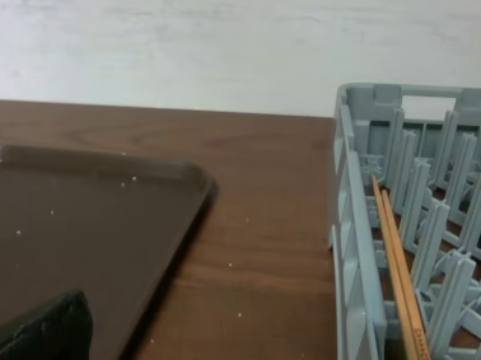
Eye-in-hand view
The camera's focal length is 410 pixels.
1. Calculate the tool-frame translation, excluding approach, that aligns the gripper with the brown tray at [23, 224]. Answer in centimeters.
left 24.6cm, down 13.1cm
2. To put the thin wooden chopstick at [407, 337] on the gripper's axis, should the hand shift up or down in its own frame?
down
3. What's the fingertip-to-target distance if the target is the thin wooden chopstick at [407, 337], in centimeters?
19.8cm
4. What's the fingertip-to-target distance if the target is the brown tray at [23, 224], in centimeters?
37.6cm
